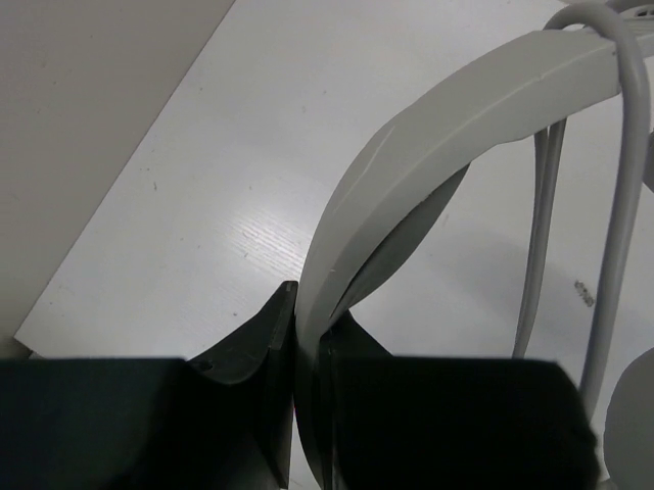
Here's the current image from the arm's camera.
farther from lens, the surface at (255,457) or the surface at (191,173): the surface at (191,173)
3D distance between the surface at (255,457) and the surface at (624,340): 20.2 inches
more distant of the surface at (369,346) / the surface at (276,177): the surface at (276,177)
